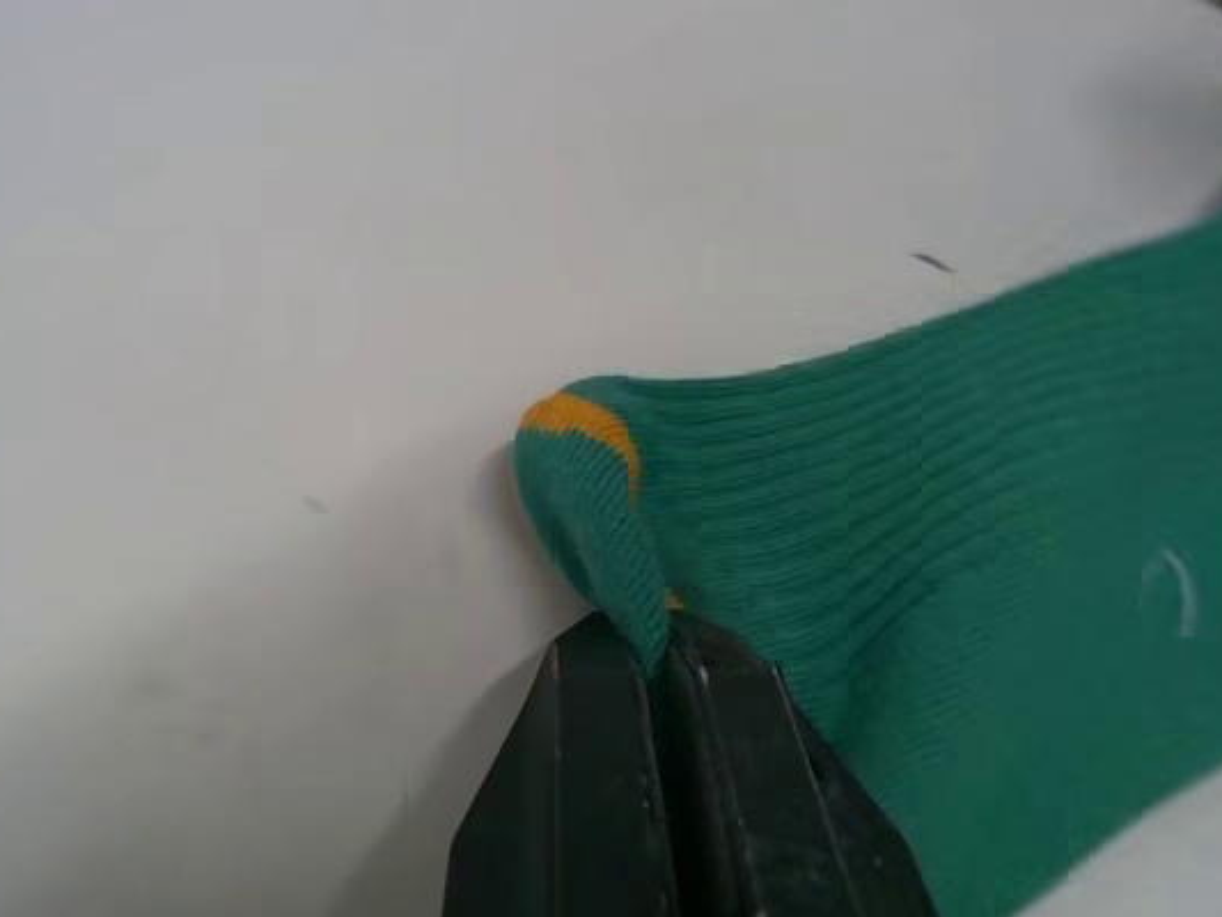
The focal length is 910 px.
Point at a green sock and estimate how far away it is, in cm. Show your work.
Location: (996, 526)
Edges: (900, 333), (1046, 888)
Apparent span = √((1046 - 900)² + (888 - 333)²) = 574 px
Real span ≈ 7.5 cm
Depth = focal length × real span / apparent span = 910 × 7.5 / 574 = 11.9 cm
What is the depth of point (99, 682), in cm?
9.2
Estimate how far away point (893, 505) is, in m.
0.12
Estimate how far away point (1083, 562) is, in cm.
12.6
